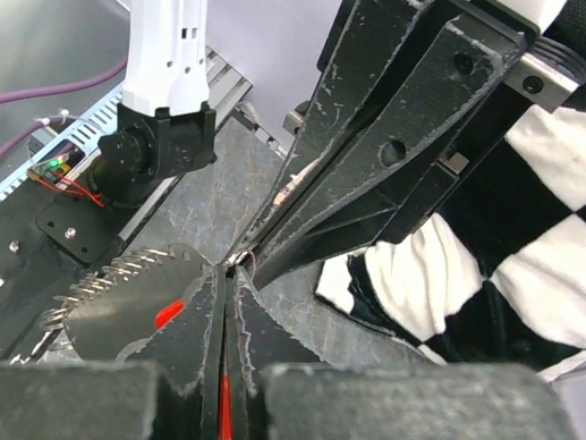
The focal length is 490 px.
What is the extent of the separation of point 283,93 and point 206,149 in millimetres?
333

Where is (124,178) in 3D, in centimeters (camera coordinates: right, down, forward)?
(-16.1, -3.9, 45.0)

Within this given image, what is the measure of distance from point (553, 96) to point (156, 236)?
16.98 inches

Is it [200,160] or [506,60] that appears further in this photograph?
[200,160]

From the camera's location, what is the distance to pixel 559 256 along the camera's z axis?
1.725 ft

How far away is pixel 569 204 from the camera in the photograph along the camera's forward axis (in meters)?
0.50

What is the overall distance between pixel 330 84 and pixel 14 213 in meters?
0.38

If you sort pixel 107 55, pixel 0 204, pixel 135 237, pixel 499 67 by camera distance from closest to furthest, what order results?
pixel 499 67 < pixel 0 204 < pixel 135 237 < pixel 107 55

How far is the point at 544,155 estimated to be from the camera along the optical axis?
1.660 feet

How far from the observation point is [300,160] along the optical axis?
0.17 m

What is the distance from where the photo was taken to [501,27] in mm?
151

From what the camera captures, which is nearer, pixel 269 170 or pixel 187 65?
pixel 187 65

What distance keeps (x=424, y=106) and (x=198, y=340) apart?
10.9 cm

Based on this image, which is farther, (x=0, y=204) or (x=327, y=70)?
(x=0, y=204)

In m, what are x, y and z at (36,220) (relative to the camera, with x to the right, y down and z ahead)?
(-0.242, 0.000, 0.436)

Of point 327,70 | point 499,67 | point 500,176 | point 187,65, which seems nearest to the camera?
point 499,67

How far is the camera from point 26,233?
42.9 cm

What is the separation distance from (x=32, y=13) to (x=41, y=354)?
16.08 inches

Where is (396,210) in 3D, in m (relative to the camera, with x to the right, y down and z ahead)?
(0.042, -0.004, 0.210)

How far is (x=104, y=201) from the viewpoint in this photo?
483mm

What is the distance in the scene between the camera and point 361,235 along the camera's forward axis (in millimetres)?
213

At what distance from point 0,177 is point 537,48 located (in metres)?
0.45

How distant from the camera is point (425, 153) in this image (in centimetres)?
18.1
